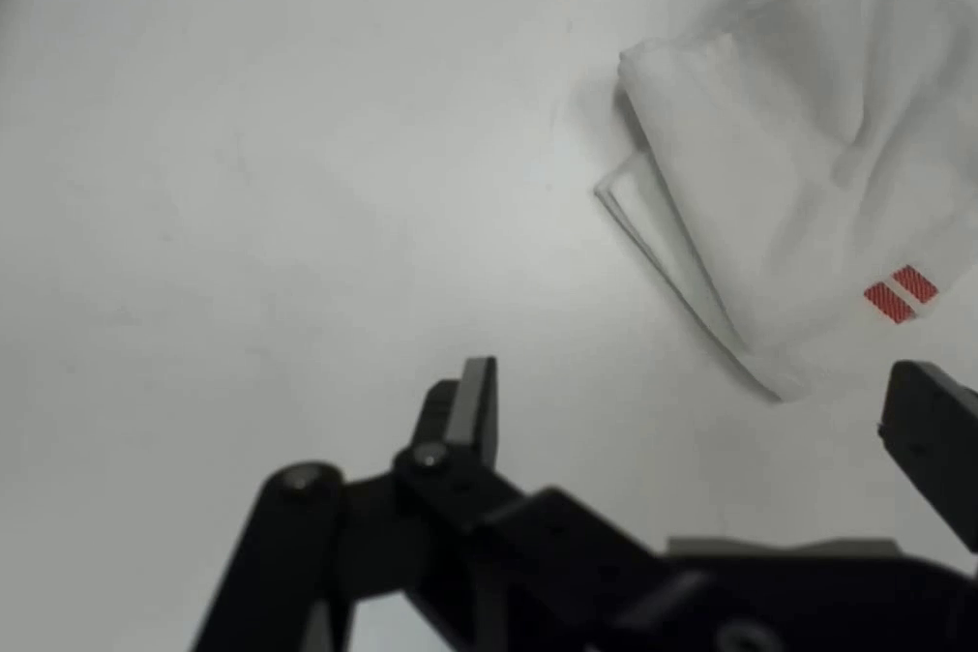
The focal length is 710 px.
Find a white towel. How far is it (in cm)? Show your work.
Position in the image: (857, 131)
Opposite edges: (670, 282), (975, 15)
Apparent size = sqrt((975 - 670)**2 + (282 - 15)**2) = 405 px
Physical size ~ 17.5 cm
Distance = focal length * physical size / apparent size = 710 * 17.5 / 405 = 30.7 cm
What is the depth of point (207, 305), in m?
0.360
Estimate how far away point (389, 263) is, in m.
0.354
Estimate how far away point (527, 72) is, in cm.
35.1
